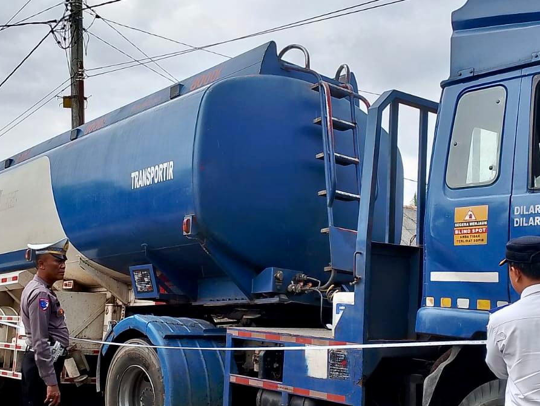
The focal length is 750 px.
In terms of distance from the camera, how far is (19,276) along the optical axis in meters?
9.15

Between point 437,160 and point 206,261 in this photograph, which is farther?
point 206,261

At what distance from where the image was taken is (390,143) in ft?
17.9

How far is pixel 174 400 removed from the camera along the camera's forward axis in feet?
19.7

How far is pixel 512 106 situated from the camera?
441cm

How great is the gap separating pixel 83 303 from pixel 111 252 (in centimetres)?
87

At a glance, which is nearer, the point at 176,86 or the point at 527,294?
the point at 527,294

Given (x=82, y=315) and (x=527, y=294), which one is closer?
(x=527, y=294)

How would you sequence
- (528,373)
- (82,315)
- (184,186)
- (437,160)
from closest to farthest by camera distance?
(528,373)
(437,160)
(184,186)
(82,315)

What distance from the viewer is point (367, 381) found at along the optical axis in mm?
4819

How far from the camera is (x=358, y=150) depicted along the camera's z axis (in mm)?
6956

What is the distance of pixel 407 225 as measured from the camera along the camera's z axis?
624 centimetres

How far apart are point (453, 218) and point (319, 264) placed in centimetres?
229

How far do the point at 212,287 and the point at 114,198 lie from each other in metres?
1.34

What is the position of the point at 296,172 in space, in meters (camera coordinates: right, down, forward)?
(0.22, -0.26, 6.53)

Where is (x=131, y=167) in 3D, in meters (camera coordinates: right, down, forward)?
(-1.31, -0.33, 7.11)

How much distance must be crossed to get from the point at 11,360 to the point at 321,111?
5.12m

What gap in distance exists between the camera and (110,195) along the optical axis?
739 cm

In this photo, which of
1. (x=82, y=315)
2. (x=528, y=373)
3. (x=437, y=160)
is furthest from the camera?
(x=82, y=315)

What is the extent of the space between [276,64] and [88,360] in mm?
3897

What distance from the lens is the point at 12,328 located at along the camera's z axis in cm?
920

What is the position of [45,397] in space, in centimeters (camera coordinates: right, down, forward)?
(-161, 139, 525)

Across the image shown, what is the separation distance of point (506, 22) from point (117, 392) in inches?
181
